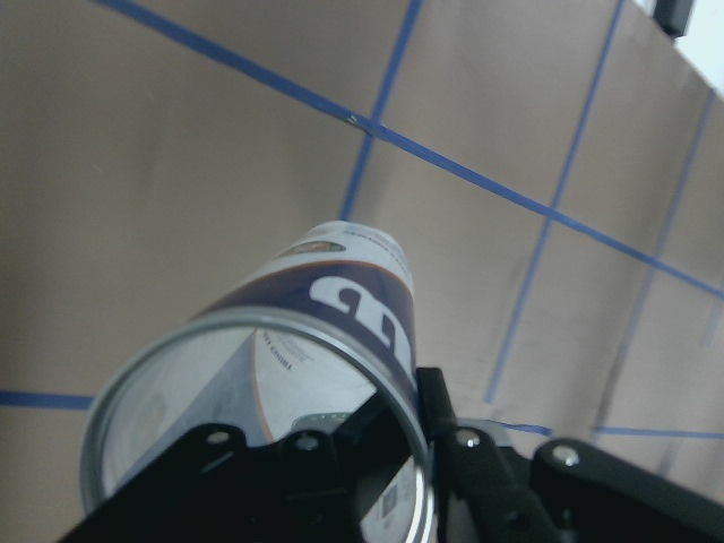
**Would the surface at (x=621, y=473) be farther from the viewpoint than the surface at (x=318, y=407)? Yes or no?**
no

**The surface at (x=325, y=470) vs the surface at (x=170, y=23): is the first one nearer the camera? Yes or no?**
yes

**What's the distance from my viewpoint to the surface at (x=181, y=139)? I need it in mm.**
332

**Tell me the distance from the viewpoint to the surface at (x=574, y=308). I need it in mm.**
621

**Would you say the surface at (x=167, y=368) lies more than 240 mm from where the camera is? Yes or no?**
no

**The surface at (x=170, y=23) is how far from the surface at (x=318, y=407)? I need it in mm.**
239

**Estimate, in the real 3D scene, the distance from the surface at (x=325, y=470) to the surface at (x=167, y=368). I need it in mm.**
87

